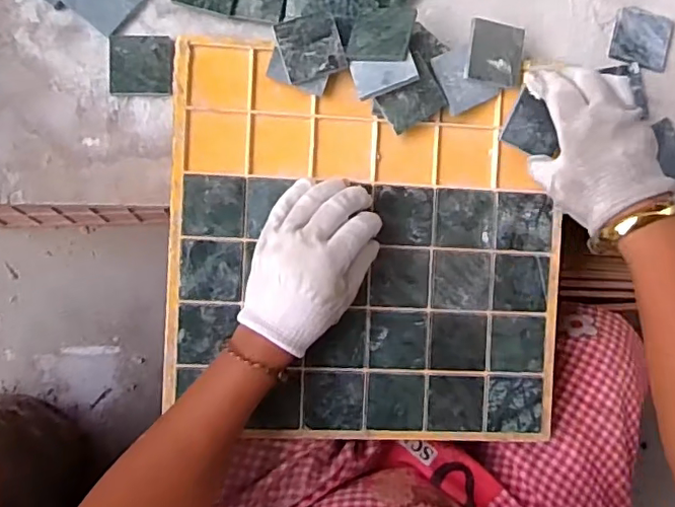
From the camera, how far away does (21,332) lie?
87.1 cm

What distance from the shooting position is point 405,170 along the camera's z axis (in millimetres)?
475

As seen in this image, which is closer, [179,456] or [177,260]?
[179,456]

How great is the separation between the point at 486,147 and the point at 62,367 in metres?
0.732

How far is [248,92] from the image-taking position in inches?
18.40

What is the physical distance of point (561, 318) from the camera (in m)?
0.587

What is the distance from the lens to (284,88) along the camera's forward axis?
0.469 m

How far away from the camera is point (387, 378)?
1.562ft

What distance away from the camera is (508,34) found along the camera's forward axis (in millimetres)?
467

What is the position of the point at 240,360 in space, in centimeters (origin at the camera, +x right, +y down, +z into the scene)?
(-7.0, 7.7, 41.0)

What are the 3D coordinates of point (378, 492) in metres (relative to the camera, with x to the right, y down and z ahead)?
(0.034, 0.197, 0.469)

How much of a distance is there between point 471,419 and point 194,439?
0.760ft

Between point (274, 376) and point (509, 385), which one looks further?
point (509, 385)

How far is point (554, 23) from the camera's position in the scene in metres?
0.501

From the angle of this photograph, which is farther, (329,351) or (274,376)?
(329,351)

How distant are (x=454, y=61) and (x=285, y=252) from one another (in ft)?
0.688

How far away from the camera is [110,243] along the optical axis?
903mm

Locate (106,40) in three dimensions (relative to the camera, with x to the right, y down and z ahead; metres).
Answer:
(-0.191, -0.177, 0.471)

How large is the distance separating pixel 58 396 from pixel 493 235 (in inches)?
28.25

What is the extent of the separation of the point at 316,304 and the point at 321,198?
82 millimetres

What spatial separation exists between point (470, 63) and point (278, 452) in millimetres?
354
